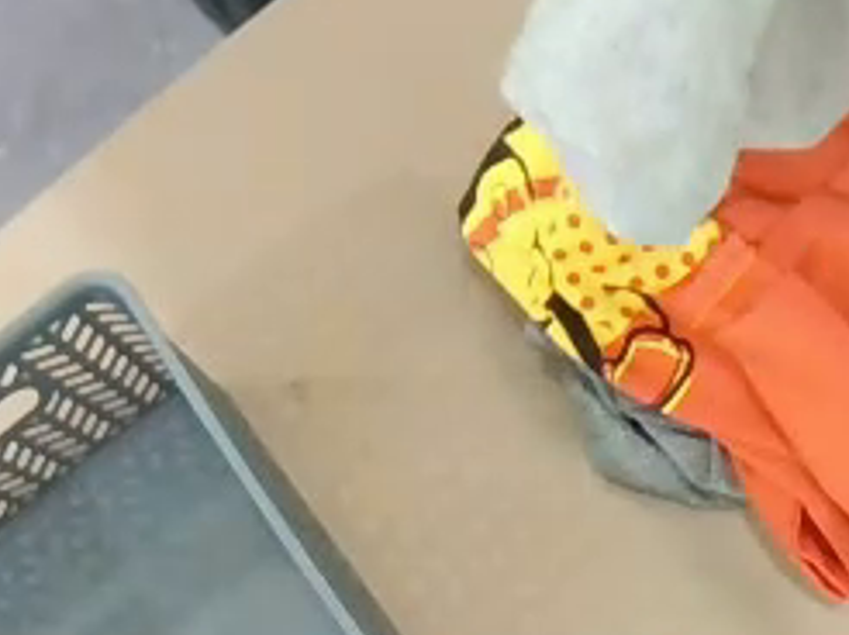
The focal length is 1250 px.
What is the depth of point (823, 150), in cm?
51.9
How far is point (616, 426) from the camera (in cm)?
55.1
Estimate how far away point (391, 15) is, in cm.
65.6
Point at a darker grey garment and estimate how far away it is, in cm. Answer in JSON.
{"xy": [643, 453], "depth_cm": 54.8}
